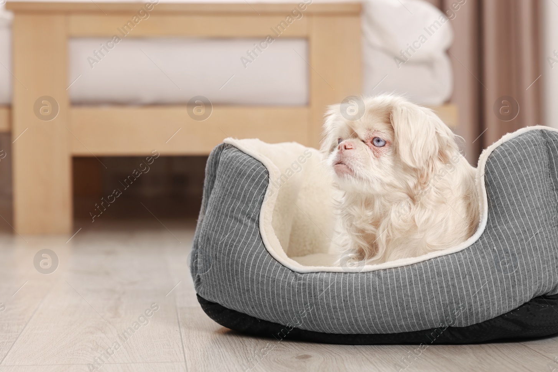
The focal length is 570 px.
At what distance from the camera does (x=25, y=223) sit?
215 cm

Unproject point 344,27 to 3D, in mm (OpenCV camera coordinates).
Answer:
(247, -602, 2170)

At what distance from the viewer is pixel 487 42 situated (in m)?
3.03

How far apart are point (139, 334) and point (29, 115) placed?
1.41m

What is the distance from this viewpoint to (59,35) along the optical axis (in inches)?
82.5

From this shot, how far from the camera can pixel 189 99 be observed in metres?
2.12

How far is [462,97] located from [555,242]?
231 cm

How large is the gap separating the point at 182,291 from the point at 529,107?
2384 mm

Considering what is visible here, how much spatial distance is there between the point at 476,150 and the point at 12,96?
239 cm

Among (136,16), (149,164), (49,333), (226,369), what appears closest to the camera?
(226,369)

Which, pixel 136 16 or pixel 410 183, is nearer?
pixel 410 183

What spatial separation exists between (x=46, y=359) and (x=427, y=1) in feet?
9.32

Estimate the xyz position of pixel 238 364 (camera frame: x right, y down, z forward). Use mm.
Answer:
(-59, 264, 849)

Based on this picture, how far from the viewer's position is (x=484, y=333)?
913 millimetres

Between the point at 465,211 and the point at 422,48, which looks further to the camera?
the point at 422,48

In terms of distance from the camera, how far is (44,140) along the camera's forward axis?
2.12 metres

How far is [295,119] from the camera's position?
7.09 ft

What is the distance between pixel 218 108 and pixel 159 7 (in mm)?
426

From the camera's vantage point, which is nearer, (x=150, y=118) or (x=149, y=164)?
(x=150, y=118)

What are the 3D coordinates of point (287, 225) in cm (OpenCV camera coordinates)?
(2, 9, 128)

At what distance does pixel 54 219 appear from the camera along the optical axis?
2.15m

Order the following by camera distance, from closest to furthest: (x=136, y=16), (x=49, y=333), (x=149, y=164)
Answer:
(x=49, y=333) < (x=136, y=16) < (x=149, y=164)

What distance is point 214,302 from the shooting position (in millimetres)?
1013
